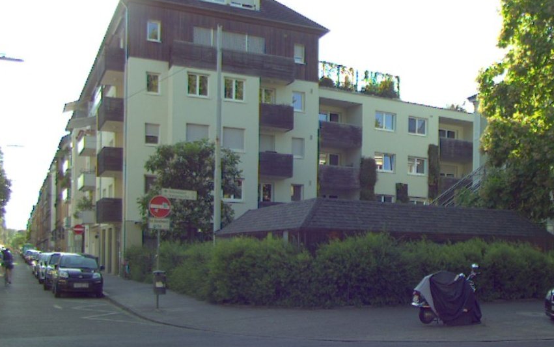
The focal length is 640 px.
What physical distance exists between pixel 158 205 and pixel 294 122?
2363cm

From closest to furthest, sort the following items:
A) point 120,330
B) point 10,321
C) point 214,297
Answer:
point 120,330 < point 10,321 < point 214,297

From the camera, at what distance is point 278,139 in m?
40.4

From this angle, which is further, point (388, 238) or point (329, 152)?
point (329, 152)

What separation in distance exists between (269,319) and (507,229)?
11.0m

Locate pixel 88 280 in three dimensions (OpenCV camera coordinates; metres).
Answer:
(-6.62, 3.63, 22.74)

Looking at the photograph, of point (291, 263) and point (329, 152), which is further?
point (329, 152)

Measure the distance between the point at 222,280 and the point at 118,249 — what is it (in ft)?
72.2

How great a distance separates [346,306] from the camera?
15.4 meters

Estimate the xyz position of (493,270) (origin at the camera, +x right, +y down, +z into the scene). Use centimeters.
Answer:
(646, 275, 1863)

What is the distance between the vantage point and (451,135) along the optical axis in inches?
1915

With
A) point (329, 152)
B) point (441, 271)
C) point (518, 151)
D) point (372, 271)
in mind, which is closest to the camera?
point (441, 271)

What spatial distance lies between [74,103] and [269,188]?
88.7 feet

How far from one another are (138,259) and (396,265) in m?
17.9

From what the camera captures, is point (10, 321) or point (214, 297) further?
point (214, 297)

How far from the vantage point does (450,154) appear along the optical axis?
5132 cm

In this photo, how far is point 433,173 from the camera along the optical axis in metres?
47.5

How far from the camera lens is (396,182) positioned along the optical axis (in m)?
46.0

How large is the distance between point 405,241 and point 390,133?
97.1 feet

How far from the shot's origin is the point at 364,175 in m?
44.3

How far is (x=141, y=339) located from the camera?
10472 mm

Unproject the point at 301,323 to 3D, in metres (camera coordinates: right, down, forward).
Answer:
(0.50, 3.01, 13.15)

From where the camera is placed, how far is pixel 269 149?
128ft
